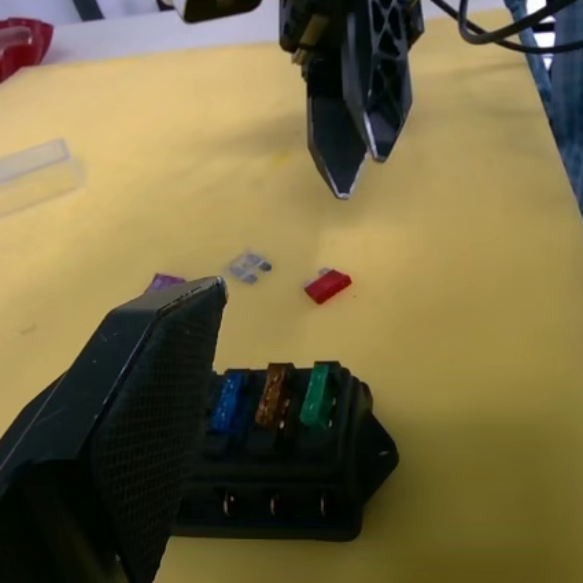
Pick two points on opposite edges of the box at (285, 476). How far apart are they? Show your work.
Physical size ≈ 5.1 cm
Endpoints: (284, 538), (289, 364)
Size in pixels = √((289 − 284)² + (538 − 364)²) = 174 px
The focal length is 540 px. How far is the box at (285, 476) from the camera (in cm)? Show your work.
Distance = focal length × physical size ÷ size in pixels = 540 × 5.1 ÷ 174 = 15.8 cm
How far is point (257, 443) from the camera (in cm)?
15.4
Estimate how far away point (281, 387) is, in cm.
16.3
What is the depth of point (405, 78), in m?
0.231
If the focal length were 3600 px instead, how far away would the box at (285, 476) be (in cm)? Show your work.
Distance = focal length × physical size ÷ size in pixels = 3600 × 5.1 ÷ 174 = 105.5 cm
